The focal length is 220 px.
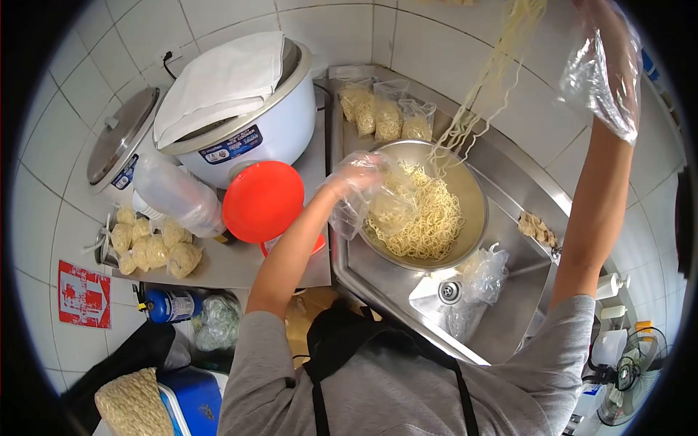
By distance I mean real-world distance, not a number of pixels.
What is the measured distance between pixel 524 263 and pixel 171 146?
1183 mm

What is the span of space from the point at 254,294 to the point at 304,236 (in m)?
0.11

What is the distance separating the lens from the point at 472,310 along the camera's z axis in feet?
2.70

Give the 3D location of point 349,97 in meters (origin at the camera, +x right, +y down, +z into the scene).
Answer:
(-0.010, -0.439, 0.688)

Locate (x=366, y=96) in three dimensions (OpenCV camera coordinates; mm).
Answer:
(47, -438, 680)

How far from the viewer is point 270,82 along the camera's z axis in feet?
1.07

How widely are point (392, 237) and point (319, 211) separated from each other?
0.29 metres

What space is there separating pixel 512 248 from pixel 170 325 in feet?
5.22

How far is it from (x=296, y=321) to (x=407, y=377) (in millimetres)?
1196

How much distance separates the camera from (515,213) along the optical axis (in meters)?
0.62

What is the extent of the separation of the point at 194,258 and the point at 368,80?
2.476 ft

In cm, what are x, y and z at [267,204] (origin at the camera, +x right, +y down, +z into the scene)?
(-14.8, -3.3, 36.8)

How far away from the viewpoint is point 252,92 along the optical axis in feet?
1.03

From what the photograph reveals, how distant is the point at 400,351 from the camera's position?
0.28 m

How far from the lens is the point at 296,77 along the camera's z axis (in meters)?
0.37

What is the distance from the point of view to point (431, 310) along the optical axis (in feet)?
2.85

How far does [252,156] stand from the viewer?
436 mm

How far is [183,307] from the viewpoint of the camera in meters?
0.79
